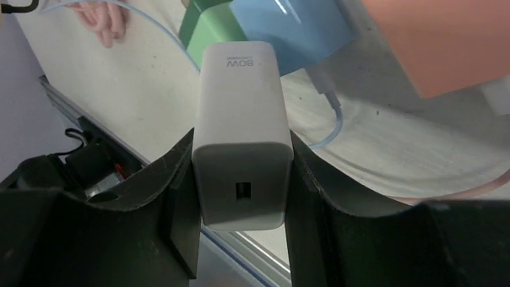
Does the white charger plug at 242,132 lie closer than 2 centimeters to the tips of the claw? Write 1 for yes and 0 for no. 0
